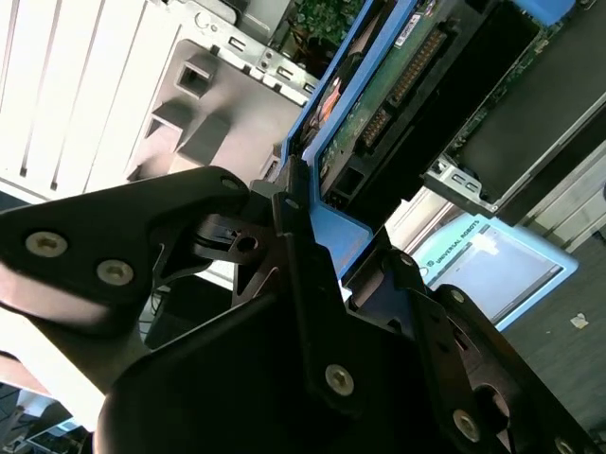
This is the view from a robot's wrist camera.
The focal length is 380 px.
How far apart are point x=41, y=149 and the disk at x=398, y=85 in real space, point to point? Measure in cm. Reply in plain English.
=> That's roughly 51.5 cm.
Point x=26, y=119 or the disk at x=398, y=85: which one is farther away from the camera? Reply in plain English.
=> Point x=26, y=119, it's more distant.
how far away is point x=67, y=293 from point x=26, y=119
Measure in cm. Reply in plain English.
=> Around 51.5 cm, point to point.
